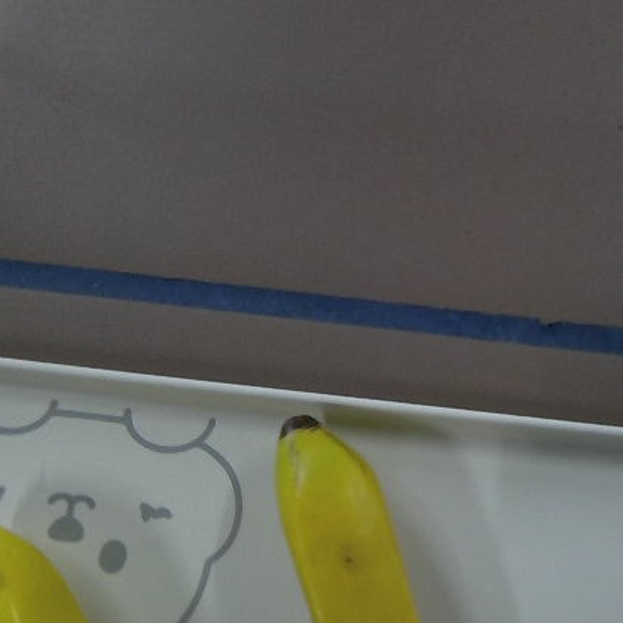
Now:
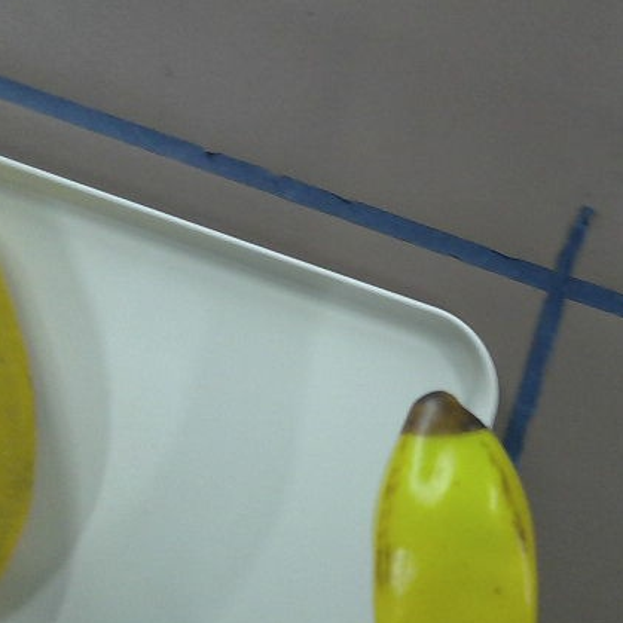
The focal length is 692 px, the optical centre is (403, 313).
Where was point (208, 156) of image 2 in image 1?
[550, 329]
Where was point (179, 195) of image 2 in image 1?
[530, 385]
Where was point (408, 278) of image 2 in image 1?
out of view
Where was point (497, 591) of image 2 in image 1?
out of view
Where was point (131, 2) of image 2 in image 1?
[401, 164]
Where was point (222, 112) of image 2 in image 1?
[549, 271]
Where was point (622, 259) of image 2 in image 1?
out of view
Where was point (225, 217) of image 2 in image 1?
[593, 399]
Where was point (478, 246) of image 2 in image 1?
out of view
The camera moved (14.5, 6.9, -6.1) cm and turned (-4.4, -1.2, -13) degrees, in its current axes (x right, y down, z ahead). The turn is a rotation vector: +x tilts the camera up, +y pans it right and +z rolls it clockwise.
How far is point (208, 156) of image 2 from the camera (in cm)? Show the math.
In image 1: (550, 329)
Lens distortion: small
With the camera's turn undone = (550, 329) rotated by (4.4, 1.2, 13) degrees = (564, 311)
Disparity in x = 564 - 208 = 356 px
Pixels from centre = 564 - 403 = 161 px
Depth = (focal length × move right - pixels from centre × move ahead) / disparity = (692 × 14.5 - 161 × (-6.1)) / 356 = (10034 - (-982.1)) / 356 = 11016.1 / 356 = 30.9 cm
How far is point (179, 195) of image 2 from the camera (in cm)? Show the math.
In image 1: (530, 385)
Lens distortion: small
With the camera's turn undone = (530, 385) rotated by (4.4, 1.2, 13) degrees = (531, 360)
Disparity in x = 531 - 179 = 352 px
Pixels from centre = 531 - 403 = 128 px
Depth = (focal length × move right - pixels from centre × move ahead) / disparity = (692 × 14.5 - 128 × (-6.1)) / 352 = (10034 - (-780.8)) / 352 = 10814.8 / 352 = 30.7 cm
